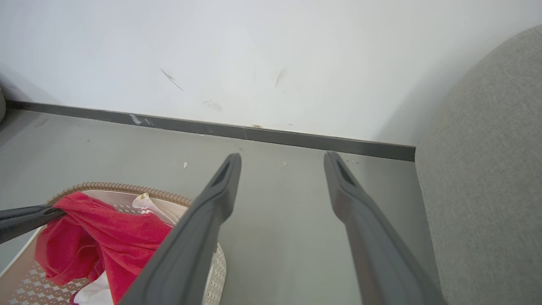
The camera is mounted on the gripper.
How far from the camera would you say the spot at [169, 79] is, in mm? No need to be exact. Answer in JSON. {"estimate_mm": 475}
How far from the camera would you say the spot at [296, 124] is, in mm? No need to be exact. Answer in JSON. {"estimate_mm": 482}
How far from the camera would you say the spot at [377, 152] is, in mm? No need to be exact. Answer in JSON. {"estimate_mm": 479}
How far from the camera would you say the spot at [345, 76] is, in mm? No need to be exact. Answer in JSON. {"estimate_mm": 362}
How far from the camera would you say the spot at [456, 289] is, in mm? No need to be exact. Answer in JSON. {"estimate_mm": 199}
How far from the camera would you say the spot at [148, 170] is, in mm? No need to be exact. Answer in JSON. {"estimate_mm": 524}
